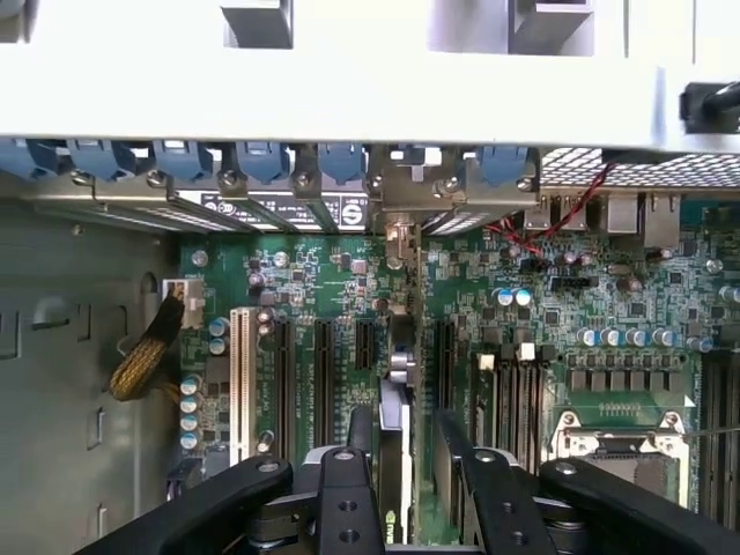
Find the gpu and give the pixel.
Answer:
(393,461)

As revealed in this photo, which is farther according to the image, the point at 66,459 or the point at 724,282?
the point at 724,282

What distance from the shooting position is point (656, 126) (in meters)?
0.09

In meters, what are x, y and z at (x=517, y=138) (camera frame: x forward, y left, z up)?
(0.084, -0.027, 0.027)

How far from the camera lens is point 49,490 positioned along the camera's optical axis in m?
0.15

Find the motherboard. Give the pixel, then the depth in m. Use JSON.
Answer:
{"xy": [555, 312], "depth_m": 0.237}

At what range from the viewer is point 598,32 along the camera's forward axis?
0.839 ft

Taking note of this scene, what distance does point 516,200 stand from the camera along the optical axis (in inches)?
5.00

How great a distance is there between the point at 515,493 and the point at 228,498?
0.06 m

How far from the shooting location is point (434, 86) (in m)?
0.08

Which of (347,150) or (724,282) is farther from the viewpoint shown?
(724,282)

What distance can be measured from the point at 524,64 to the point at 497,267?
0.529 ft

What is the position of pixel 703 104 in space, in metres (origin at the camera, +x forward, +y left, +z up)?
(0.086, -0.064, 0.034)

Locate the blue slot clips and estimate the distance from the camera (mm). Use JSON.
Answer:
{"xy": [266, 155], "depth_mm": 111}

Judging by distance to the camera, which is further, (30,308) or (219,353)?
(219,353)

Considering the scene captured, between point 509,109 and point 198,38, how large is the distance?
22.5 centimetres

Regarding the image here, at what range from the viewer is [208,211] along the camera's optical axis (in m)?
0.16

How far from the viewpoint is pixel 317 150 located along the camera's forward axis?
0.12 meters

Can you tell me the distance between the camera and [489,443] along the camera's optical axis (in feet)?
0.77

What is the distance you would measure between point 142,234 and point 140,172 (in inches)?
3.77
